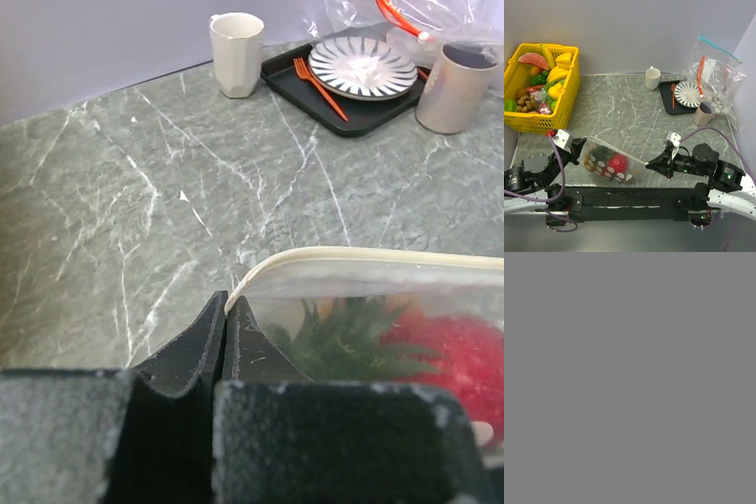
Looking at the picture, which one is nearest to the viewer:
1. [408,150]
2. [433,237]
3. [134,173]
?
[433,237]

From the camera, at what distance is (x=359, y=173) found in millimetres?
614

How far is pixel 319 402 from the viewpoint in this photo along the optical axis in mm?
33

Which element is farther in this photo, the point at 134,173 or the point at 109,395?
the point at 134,173

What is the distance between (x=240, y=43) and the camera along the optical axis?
0.62 m

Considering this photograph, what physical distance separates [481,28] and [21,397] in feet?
2.96

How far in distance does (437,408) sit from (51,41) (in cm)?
74.7

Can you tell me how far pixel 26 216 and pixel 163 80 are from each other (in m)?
0.36

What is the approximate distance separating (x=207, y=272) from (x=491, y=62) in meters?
0.51

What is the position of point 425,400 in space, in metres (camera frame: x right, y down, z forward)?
(0.014, 0.012, 0.033)

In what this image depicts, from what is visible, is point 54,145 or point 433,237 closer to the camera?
point 433,237

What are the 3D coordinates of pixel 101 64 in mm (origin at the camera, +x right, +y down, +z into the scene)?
(-254, -316, 686)

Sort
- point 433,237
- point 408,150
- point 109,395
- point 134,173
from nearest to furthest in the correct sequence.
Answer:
point 109,395, point 433,237, point 134,173, point 408,150

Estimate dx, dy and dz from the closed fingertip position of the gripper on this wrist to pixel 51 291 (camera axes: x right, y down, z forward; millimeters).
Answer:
(-231, 28, 332)

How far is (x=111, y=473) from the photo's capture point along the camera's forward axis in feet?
0.11

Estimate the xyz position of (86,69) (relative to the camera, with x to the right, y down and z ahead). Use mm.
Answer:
(-275, -305, 677)

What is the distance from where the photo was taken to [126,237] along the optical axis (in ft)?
1.74

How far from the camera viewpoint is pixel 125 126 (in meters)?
0.66

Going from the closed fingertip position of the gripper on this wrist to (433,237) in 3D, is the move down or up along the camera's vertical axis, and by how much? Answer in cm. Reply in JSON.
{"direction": "up", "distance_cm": 3.9}

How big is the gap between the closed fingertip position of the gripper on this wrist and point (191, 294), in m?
0.34

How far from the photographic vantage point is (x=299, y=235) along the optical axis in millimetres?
542

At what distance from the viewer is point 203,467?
0.211ft

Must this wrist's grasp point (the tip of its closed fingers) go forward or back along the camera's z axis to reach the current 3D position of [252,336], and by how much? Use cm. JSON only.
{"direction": "back", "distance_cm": 4.9}

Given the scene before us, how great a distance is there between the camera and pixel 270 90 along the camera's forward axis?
729mm

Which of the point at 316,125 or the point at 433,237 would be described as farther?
the point at 316,125

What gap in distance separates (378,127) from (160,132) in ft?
1.17

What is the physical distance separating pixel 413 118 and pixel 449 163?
11.4cm
